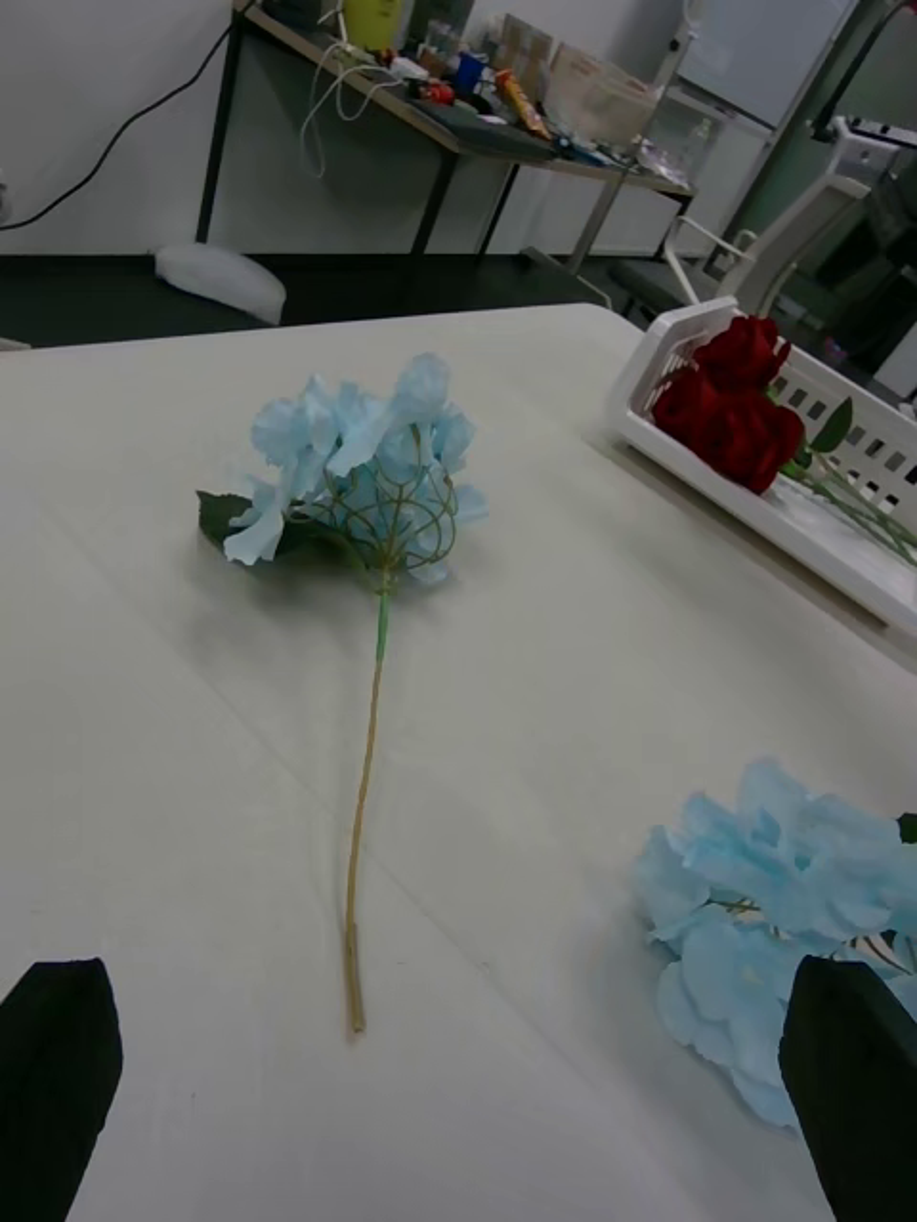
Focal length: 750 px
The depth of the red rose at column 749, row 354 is 72.6 centimeters.
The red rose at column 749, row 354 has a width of 8.5 centimeters.
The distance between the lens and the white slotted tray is 81.3 centimeters.
